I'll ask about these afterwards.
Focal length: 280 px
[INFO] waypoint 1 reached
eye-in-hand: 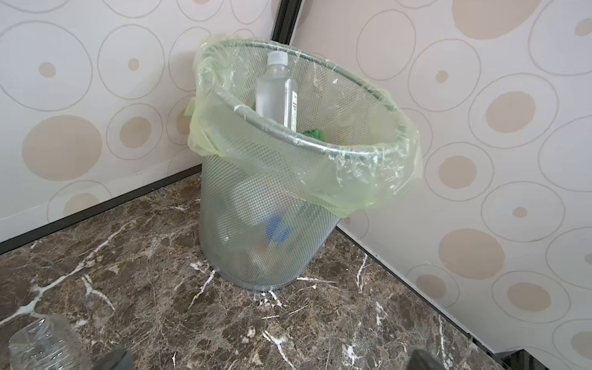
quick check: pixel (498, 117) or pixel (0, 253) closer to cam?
Pixel (0, 253)
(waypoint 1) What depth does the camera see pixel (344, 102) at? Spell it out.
Forty-six centimetres
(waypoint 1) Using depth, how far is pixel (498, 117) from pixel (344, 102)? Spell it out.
Twenty-four centimetres
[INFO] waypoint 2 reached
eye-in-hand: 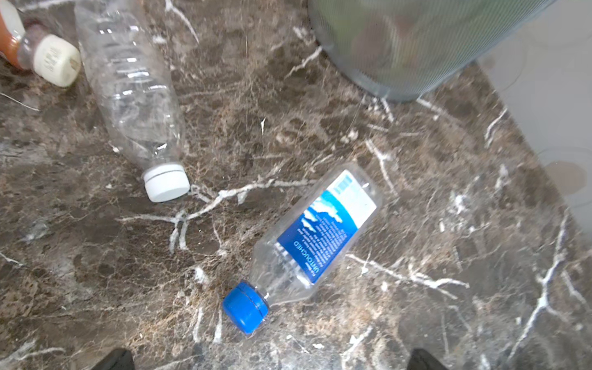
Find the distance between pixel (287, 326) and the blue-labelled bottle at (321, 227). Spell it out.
Nine centimetres
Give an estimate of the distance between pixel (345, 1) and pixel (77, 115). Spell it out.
Twenty-eight centimetres
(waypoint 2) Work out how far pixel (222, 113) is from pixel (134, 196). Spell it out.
Eleven centimetres
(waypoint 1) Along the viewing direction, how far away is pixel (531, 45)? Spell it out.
Forty-four centimetres
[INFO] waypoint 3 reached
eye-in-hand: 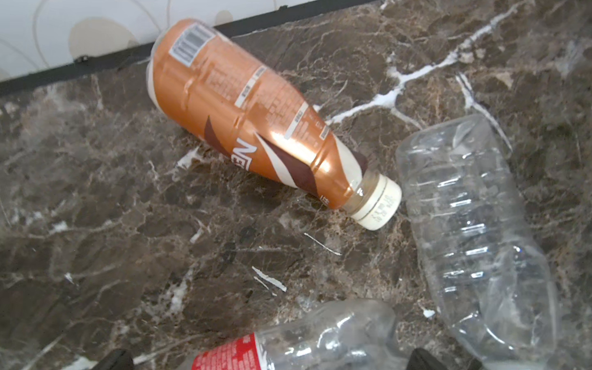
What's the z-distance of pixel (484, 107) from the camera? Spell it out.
Twenty-four centimetres
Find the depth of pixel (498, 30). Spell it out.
Twenty-seven centimetres
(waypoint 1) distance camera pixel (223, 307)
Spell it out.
Forty centimetres
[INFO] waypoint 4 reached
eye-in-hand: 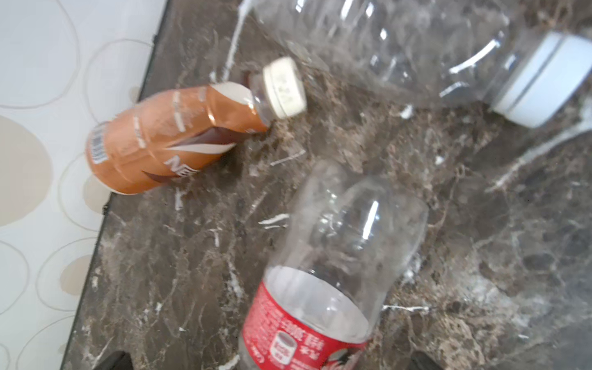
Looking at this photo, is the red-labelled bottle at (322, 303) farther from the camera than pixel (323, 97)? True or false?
False
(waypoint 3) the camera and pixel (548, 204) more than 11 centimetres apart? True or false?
True
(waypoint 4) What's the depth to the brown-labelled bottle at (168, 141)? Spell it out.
Eighteen centimetres
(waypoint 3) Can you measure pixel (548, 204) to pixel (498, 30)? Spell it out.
Fifteen centimetres
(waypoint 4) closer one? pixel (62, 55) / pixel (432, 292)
Pixel (432, 292)
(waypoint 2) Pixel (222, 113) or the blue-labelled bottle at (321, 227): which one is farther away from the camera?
Pixel (222, 113)
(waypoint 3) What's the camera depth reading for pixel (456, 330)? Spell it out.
Sixteen centimetres
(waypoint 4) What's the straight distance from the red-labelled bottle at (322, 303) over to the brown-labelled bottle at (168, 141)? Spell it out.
Fourteen centimetres
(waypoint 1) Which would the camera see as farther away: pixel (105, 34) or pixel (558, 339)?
Pixel (558, 339)
